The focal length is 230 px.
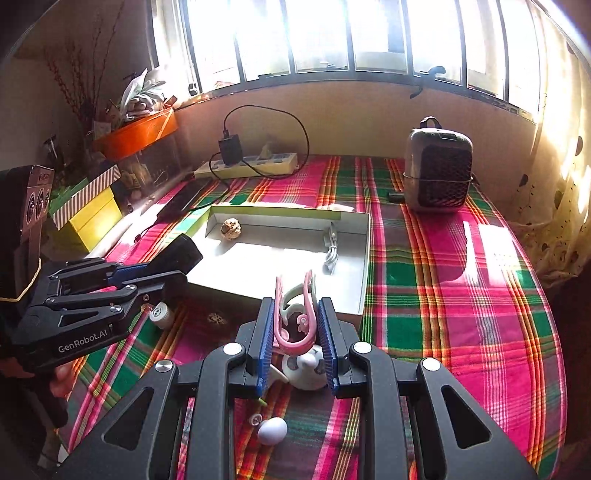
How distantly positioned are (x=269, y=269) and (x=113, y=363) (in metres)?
0.24

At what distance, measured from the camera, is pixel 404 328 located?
0.629 ft

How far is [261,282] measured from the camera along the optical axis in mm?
260

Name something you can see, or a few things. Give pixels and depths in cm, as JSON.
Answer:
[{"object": "egg", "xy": [272, 430], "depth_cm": 12.1}, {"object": "white fan", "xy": [308, 367], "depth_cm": 16.1}, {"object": "pink clip", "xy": [295, 317], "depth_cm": 11.3}]

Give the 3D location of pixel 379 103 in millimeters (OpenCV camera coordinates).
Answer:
(194, -318, 434)

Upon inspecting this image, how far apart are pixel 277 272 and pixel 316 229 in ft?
0.28

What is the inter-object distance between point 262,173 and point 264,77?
0.871 feet

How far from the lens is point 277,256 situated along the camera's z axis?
0.946ft

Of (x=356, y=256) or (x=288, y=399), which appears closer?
(x=288, y=399)

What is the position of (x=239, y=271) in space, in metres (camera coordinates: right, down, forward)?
(-0.070, 0.039, 0.276)

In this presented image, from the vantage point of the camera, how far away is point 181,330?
0.714 ft

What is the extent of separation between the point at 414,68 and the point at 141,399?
2.091 feet

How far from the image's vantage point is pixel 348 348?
0.257ft

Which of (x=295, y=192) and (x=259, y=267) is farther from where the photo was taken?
(x=295, y=192)

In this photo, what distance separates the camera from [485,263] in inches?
9.06

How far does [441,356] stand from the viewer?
16.0 centimetres

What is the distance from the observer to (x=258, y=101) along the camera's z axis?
0.50 m

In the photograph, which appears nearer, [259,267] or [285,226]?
[259,267]
